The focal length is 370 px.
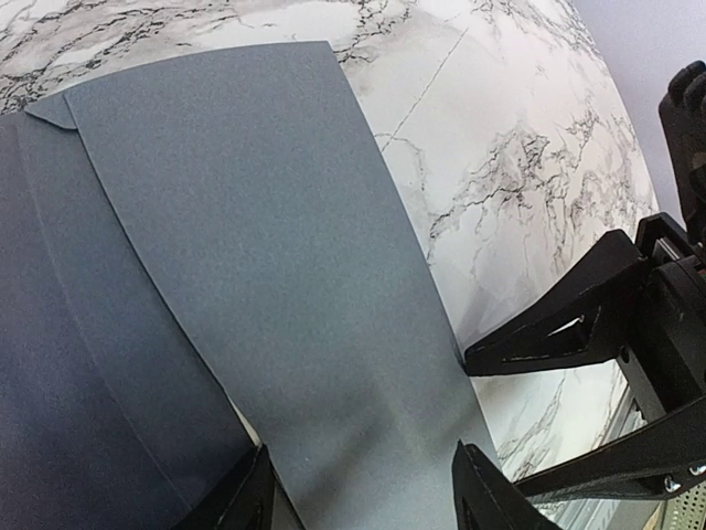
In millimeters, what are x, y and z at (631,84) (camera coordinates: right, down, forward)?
(383, -265, 383)

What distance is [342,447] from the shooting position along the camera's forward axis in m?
0.106

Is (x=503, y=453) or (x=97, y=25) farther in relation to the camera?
(x=503, y=453)

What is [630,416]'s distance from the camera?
0.258m

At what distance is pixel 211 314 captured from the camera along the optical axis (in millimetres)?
90

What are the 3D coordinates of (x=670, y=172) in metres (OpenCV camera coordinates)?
(0.447, -0.144, 0.395)

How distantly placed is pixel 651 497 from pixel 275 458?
0.443 feet

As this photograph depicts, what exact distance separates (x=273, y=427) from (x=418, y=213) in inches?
3.56

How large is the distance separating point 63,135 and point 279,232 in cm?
6.9

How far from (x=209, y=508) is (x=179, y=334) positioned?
0.044 metres

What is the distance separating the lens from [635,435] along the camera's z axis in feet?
0.255

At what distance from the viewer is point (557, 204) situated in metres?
0.202

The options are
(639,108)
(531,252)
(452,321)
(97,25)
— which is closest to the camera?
(97,25)

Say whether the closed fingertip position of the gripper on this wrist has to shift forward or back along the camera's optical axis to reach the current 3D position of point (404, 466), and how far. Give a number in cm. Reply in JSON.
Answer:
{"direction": "forward", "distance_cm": 2.5}

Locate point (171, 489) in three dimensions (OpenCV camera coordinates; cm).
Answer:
(-5.0, 5.8, 7.9)

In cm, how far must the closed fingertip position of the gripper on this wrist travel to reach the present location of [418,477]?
4.1

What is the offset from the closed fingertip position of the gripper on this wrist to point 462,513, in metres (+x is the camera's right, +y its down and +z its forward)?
(0.026, 0.010, -0.011)

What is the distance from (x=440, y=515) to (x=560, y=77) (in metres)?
0.312

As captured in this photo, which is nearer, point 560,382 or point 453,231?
point 453,231

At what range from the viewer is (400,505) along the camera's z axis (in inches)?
4.54

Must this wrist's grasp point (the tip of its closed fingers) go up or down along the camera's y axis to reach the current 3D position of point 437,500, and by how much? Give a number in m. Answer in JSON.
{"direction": "down", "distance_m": 0.036}

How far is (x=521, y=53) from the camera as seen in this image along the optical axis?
211mm

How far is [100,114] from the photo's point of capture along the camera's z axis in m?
0.079

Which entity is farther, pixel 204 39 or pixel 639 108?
pixel 639 108

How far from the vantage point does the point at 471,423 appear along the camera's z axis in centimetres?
14.1

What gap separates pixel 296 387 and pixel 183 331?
0.114 feet

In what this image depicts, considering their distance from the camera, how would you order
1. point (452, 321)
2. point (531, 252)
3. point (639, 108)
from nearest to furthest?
point (452, 321)
point (531, 252)
point (639, 108)
